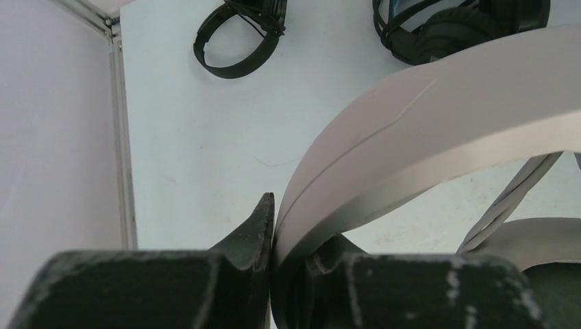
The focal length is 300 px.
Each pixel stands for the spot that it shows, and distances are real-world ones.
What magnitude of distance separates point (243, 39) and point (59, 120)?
1.107ft

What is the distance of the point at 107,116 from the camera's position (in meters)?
0.59

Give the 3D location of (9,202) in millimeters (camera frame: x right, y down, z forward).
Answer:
(-384, 51, 395)

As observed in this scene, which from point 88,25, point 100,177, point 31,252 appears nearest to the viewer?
point 31,252

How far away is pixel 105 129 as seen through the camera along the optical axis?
576mm

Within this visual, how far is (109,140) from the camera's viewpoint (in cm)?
57.9

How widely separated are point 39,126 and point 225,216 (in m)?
0.32

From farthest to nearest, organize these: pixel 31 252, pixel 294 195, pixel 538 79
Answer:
pixel 31 252
pixel 294 195
pixel 538 79

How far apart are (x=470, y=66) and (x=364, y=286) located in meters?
0.06

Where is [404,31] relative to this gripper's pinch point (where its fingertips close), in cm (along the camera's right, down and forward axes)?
(14.7, -19.0, 22.9)

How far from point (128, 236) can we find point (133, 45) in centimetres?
36.3

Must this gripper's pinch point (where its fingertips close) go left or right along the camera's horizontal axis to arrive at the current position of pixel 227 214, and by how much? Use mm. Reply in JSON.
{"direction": "left", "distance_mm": 100}

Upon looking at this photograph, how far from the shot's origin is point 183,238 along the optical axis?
0.47 m

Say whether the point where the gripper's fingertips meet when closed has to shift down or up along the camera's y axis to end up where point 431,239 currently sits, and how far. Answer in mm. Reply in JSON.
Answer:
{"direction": "down", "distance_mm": 79}

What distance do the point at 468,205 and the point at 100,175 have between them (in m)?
0.60

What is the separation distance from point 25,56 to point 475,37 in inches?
25.08

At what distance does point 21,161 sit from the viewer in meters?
0.42

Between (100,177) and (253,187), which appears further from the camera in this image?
(100,177)

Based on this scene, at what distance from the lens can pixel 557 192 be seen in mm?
356

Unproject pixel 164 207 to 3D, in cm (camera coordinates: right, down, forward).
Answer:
(-21.4, 7.0, 49.1)

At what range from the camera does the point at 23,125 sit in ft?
1.42

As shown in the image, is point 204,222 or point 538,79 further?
point 204,222

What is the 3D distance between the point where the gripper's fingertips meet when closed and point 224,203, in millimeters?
335

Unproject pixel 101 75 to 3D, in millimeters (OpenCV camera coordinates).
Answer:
(-390, -183, 596)

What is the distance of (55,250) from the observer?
437mm

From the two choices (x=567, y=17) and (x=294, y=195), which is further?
(x=567, y=17)

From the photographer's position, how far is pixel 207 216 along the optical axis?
1.537 feet
